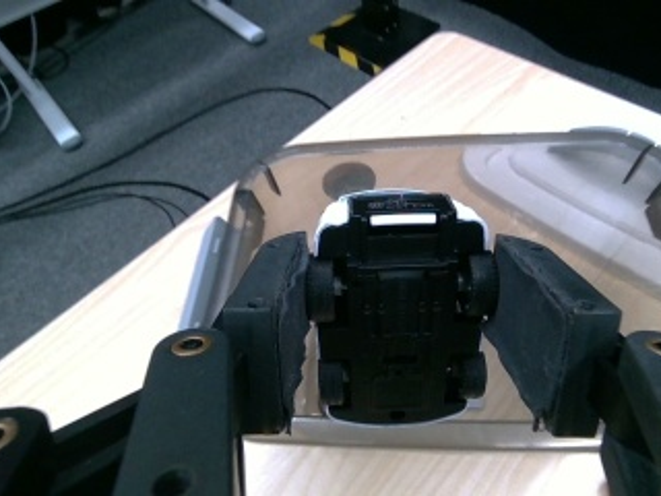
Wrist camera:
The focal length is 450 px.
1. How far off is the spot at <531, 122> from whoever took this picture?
about 42 centimetres
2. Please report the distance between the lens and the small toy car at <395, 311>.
about 10 centimetres
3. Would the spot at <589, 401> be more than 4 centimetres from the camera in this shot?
yes
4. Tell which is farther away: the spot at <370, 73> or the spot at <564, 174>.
the spot at <370, 73>
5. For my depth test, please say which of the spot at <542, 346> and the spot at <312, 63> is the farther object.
the spot at <312, 63>
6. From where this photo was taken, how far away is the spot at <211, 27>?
about 186 centimetres
